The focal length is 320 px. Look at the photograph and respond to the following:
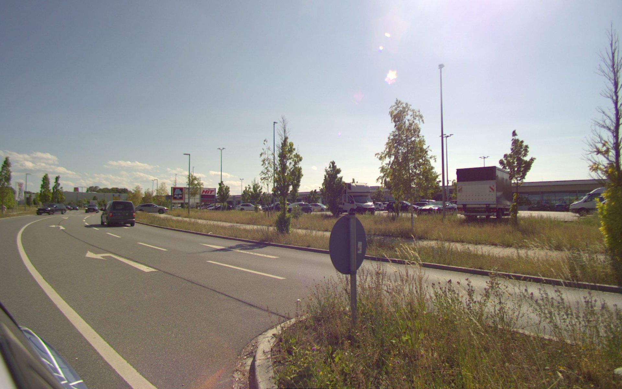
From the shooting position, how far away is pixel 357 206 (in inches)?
1155

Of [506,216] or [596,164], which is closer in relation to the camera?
[596,164]

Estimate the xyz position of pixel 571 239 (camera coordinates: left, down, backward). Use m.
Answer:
(-9.71, 1.62, -11.81)

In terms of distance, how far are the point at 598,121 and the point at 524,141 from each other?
11.6 meters

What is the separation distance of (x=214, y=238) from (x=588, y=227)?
18202 millimetres

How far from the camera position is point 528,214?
19.5 m

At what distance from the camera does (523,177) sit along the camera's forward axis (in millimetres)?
18291

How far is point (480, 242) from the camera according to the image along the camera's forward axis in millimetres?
12839

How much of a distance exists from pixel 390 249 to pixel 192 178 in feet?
117

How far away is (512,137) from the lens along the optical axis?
58.7 ft

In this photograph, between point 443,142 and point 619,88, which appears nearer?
point 619,88

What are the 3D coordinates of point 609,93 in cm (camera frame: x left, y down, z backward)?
(-693, -221, -740)

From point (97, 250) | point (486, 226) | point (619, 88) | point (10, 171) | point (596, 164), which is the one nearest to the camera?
point (619, 88)

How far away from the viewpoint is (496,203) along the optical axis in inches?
771

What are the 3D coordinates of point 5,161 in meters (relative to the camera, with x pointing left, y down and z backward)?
(36.59, -3.77, -39.29)

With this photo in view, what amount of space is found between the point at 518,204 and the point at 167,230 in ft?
71.3

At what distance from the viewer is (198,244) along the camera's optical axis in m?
13.0

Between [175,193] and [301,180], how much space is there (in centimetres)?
5027

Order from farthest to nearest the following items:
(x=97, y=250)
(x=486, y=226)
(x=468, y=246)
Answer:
(x=486, y=226) → (x=468, y=246) → (x=97, y=250)

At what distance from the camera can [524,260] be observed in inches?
315

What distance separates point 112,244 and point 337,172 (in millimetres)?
20190

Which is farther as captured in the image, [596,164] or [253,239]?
[253,239]

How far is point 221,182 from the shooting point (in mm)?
51600
